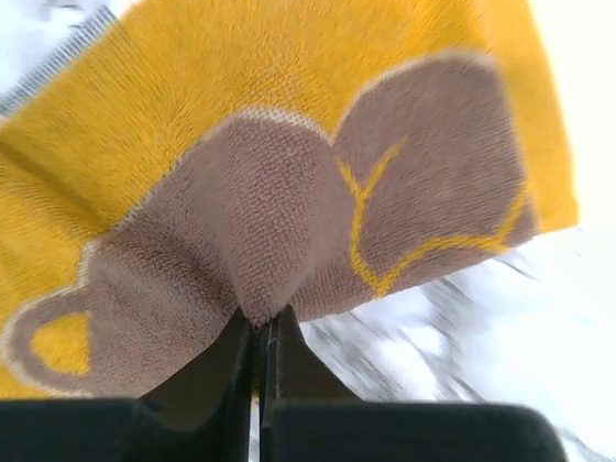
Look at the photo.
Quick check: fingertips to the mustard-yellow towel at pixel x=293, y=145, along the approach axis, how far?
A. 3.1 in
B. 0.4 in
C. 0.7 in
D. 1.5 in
D. 1.5 in
